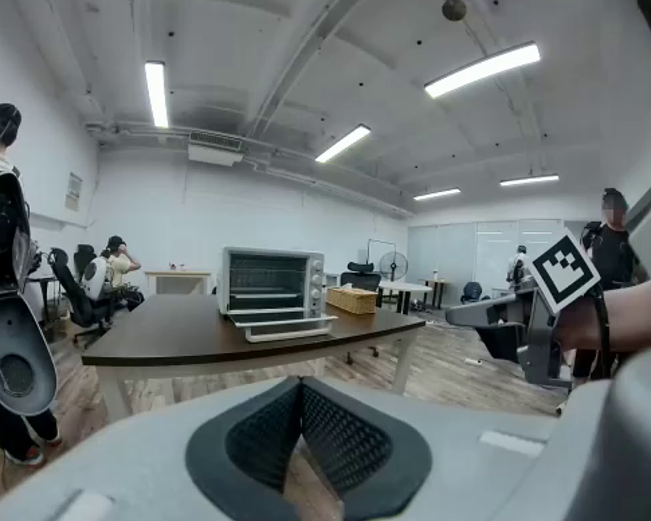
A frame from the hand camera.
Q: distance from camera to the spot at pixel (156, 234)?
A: 3.020 m.
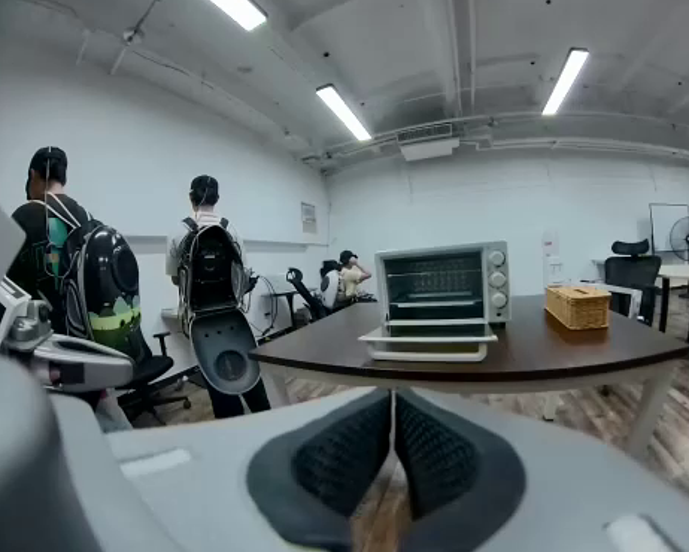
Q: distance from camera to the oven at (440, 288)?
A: 0.792 m.
